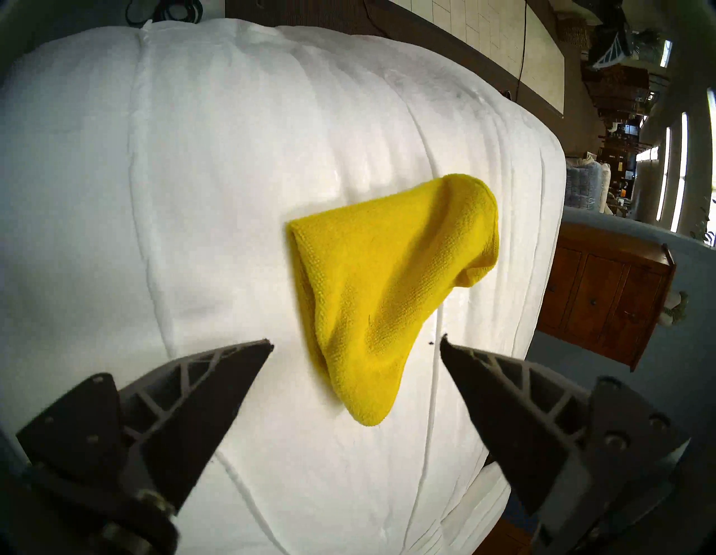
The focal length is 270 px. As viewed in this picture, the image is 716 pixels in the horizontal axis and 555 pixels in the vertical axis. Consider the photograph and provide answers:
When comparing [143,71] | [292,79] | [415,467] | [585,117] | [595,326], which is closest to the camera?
[143,71]

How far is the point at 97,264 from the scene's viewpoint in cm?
9.4

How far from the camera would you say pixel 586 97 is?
4248mm

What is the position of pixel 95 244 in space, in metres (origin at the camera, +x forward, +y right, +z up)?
(0.093, -0.104, 0.011)

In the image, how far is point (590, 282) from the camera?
4.252 ft

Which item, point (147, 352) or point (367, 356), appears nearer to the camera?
point (147, 352)

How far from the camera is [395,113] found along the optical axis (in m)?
0.213

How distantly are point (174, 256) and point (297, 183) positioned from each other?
0.247ft

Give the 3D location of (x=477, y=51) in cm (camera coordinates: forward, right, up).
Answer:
(155.8, 81.6, 145.8)

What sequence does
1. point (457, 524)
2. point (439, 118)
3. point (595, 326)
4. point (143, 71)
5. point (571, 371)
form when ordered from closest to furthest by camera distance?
point (143, 71)
point (439, 118)
point (457, 524)
point (595, 326)
point (571, 371)

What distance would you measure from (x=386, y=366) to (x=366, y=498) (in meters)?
0.244

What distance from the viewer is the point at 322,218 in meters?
0.162

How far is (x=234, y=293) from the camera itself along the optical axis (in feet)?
0.448

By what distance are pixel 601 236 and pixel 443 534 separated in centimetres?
171.9

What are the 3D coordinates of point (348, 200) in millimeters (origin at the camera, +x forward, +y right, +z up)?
(181, -4, 47)

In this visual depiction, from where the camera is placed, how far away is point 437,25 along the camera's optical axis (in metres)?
1.249

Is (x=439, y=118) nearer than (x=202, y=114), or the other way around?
(x=202, y=114)

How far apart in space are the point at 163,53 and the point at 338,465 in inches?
13.43

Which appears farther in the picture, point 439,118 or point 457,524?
point 457,524

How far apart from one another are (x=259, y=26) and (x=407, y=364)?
42.2 cm

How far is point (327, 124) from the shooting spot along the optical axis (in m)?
0.168

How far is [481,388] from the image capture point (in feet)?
0.270

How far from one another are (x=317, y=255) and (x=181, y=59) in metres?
0.136
